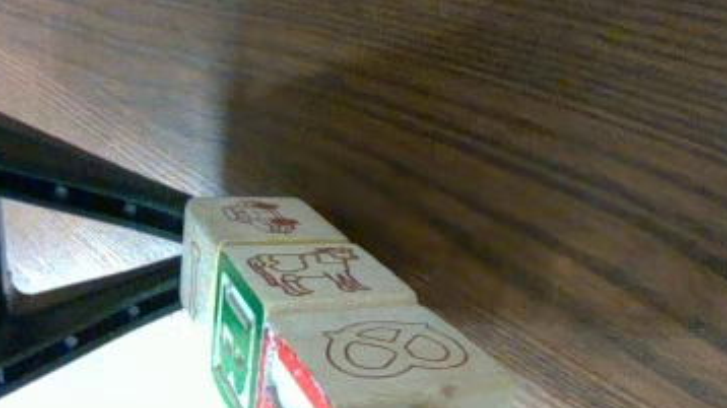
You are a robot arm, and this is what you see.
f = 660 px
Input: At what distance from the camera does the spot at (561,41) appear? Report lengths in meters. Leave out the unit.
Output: 0.12
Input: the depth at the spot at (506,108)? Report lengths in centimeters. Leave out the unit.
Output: 13
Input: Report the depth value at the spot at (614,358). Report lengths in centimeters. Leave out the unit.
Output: 12
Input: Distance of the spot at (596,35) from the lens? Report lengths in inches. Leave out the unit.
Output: 5
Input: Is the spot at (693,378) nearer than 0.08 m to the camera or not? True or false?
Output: False.
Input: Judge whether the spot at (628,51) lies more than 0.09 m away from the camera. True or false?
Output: True.
